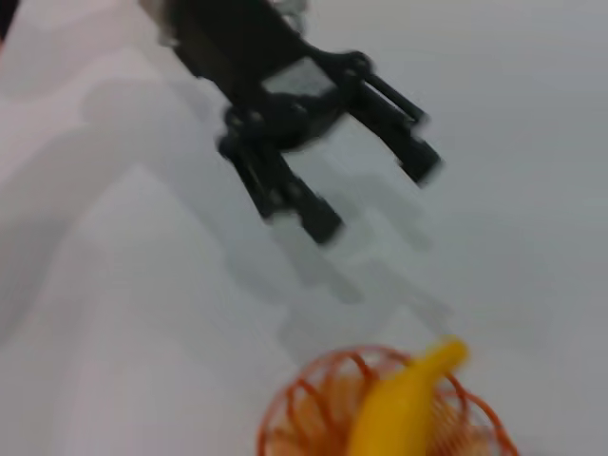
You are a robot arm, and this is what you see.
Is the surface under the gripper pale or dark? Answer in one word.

Pale

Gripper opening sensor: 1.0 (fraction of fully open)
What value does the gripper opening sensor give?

1.0, as a fraction of fully open

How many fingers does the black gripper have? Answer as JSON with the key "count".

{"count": 2}

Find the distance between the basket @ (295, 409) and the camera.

11.2 inches.

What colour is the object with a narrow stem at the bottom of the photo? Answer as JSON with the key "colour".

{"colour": "yellow"}

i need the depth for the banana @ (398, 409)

10.4 inches.

